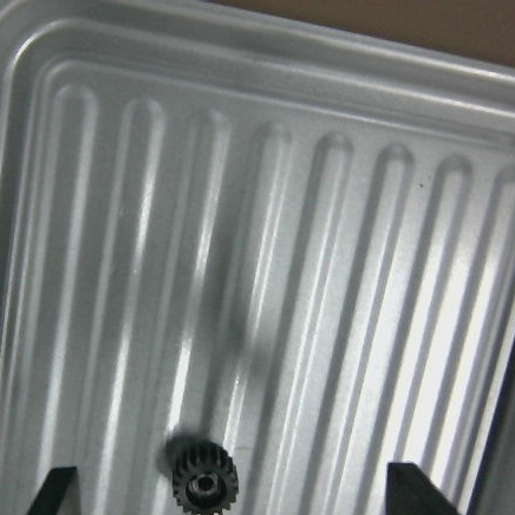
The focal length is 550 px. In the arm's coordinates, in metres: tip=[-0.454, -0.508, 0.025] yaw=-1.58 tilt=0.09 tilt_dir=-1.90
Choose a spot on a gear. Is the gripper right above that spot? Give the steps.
Gear: at (206, 481)
Where the gripper would land: (223, 462)
Offset right in the image ≈ -0.006 m
Offset up in the image ≈ -0.008 m
Image right, in the arm's axes = (cos(yaw), sin(yaw)) = (cos(-1.58), sin(-1.58)) = (-0.009, -1.000)
Image up, in the arm's axes = (-sin(yaw), cos(yaw)) = (1.000, -0.009)
Move = offset right · image right + offset up · image up = -0.006 · (-0.009, -1.000) + (-0.008) · (1.000, -0.009) = (-0.008, 0.006) m
Target = tip + move = (-0.454, -0.508) + (-0.008, 0.006) = (-0.462, -0.502) m
Distance to move = √((-0.008)² + 0.006²) = 0.010 m
Lined up (within 0.02 m)? 0.010 < 0.02, so yes
